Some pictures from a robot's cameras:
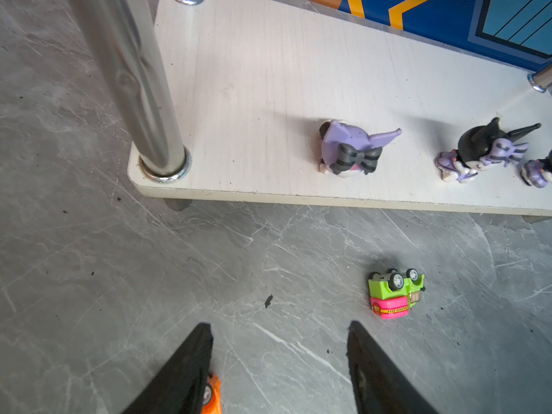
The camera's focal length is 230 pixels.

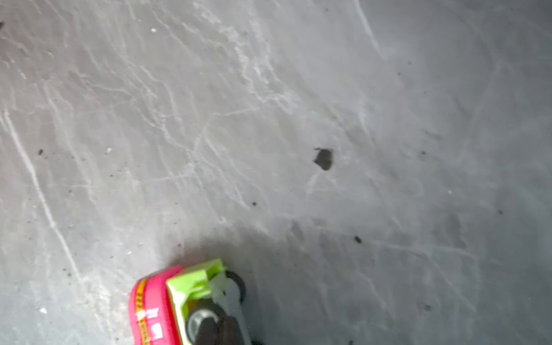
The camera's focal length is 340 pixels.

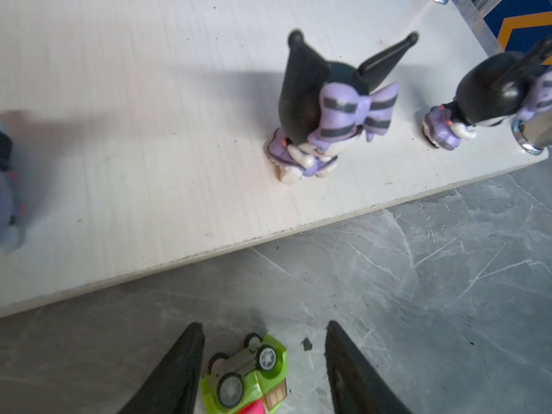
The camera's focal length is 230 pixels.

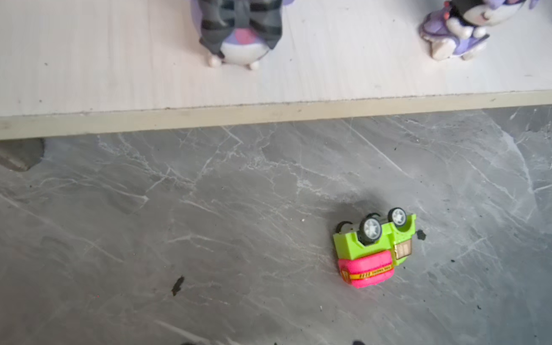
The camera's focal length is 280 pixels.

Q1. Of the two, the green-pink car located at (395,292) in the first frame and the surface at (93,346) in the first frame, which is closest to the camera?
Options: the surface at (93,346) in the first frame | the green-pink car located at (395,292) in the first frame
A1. the surface at (93,346) in the first frame

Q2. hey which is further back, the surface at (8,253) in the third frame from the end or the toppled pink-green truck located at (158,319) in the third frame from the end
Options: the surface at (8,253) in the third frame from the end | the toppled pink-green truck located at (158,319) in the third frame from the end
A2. the surface at (8,253) in the third frame from the end

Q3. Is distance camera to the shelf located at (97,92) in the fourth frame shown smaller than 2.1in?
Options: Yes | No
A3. No

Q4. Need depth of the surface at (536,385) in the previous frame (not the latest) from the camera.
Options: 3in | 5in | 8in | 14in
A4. 8in

